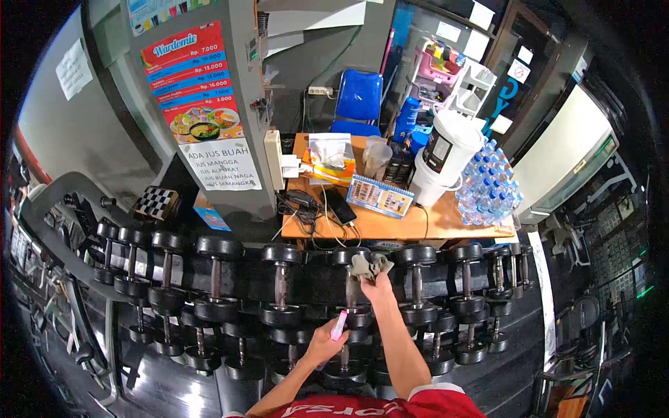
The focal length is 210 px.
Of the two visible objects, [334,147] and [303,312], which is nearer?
[303,312]

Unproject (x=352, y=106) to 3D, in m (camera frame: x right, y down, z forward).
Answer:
(0.150, -0.897, 1.612)

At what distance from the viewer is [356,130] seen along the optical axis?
1.748m

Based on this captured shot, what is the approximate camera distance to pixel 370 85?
145.8 cm

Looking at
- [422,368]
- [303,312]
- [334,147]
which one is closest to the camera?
[422,368]

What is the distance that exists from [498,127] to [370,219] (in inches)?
90.57

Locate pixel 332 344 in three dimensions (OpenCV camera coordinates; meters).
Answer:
(-0.005, 0.304, 0.433)

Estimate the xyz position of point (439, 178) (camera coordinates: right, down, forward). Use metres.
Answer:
(0.389, -0.131, 0.716)

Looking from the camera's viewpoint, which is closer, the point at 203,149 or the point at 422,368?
the point at 422,368

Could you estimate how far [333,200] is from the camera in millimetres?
936

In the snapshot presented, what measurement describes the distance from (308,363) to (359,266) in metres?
0.276

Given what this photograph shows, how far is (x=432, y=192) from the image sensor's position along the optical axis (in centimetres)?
80.4

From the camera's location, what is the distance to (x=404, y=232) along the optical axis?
0.817 metres

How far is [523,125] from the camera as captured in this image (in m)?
1.715

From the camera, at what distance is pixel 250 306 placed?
62.9 cm

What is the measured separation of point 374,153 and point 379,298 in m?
0.586

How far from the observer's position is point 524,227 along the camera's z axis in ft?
5.452

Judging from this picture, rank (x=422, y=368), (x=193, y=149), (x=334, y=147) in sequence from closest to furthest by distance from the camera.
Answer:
(x=422, y=368) < (x=193, y=149) < (x=334, y=147)

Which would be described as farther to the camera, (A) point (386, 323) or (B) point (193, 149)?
(B) point (193, 149)

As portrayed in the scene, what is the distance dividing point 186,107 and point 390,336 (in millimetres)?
697

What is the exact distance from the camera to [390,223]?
32.63 inches

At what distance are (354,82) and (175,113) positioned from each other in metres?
1.446

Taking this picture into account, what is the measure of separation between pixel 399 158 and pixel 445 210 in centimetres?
35.4
